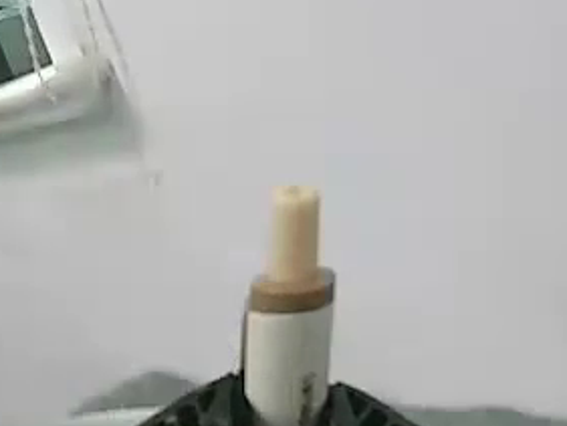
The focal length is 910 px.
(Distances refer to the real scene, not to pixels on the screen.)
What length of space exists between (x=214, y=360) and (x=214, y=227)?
134 millimetres

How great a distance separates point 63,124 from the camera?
2.490 feet

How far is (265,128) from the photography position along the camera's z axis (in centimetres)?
61.9

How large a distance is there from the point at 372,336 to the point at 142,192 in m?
0.228

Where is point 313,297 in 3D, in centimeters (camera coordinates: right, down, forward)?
(0.4, 1.1, 12.1)

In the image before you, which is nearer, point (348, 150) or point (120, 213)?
point (348, 150)

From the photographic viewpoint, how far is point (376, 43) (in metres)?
0.533

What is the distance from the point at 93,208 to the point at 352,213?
0.918 feet

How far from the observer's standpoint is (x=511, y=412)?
0.534m

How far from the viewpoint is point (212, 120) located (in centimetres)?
65.0

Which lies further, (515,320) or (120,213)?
(120,213)

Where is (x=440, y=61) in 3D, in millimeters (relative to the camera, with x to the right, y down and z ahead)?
(89, -86, 509)

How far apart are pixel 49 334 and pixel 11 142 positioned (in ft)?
0.695

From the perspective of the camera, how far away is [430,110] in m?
0.525

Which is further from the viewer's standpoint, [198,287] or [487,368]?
[198,287]

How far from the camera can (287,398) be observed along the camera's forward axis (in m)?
0.125

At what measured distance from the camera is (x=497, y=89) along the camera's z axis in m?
0.491

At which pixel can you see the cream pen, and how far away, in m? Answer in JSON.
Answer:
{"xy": [283, 342], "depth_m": 0.122}
